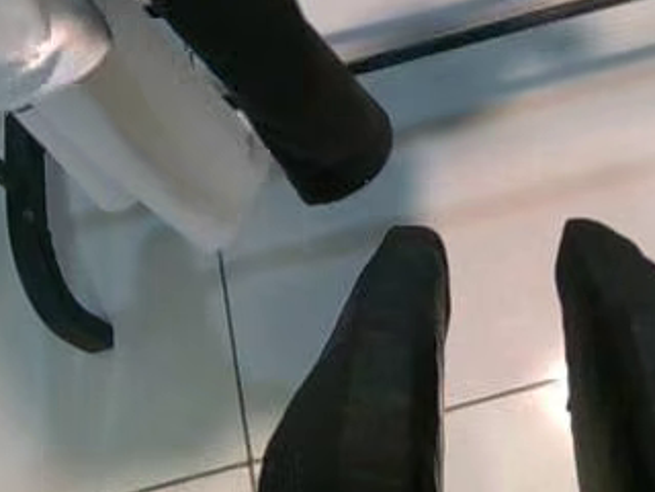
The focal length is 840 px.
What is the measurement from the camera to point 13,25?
0.296 m

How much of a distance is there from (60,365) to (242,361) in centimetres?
17.0

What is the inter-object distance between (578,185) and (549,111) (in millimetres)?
80

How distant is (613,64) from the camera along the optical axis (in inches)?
30.47

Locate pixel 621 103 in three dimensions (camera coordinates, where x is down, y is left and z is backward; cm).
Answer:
(-13.5, -28.1, -76.1)

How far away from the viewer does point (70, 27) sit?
1.010ft

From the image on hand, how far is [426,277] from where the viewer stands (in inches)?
3.40

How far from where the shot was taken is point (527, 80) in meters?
0.786

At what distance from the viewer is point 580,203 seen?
741 mm

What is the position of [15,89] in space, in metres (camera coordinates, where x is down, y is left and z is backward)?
(-0.057, 0.110, -0.308)

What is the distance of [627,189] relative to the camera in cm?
73.6

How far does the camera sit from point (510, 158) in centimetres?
76.7

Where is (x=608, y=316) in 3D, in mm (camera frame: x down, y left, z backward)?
(7, -26, -75)

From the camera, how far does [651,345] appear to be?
71mm
